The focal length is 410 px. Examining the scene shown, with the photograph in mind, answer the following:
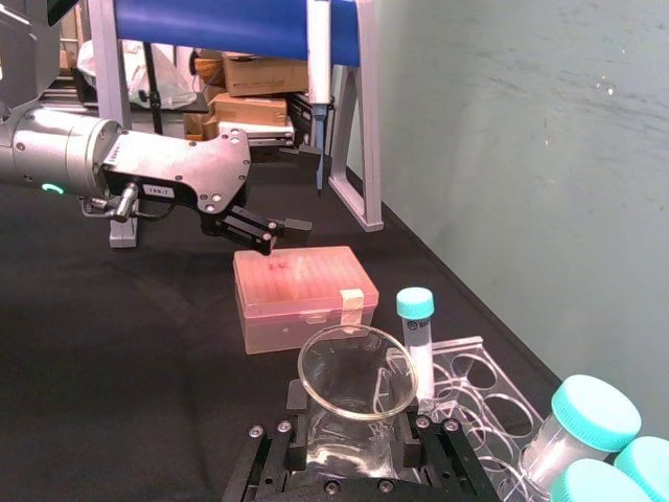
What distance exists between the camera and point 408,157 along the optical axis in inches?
48.98

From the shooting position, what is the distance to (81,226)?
1.559 ft

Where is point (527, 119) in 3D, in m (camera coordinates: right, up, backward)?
(0.389, 0.265, -0.817)

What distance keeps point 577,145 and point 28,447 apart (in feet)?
2.749

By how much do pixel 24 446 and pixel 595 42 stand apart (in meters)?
0.890

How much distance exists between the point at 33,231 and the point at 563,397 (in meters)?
0.525

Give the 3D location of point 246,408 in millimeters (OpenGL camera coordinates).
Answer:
(-64, -115, -302)

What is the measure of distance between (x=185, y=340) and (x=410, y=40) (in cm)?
112.0

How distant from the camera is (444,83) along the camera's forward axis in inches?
41.25

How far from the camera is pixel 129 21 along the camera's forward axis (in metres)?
0.389

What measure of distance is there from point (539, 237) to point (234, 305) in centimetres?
66.4

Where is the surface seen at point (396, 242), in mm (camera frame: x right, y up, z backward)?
(85, 14, -548)

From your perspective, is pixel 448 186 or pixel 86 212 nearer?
pixel 86 212

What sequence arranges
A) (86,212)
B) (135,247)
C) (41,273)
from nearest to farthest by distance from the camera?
(86,212)
(41,273)
(135,247)

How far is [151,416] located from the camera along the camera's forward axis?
0.937ft

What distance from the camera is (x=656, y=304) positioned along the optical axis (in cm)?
62.4

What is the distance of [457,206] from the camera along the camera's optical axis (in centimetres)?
105.2

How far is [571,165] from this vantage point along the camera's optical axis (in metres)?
0.736

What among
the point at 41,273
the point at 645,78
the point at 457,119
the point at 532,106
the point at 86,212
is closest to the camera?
the point at 86,212

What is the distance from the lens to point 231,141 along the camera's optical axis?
0.304 m

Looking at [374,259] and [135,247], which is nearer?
[135,247]

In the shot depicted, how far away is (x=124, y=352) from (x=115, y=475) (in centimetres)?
10.3

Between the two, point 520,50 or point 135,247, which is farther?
point 520,50
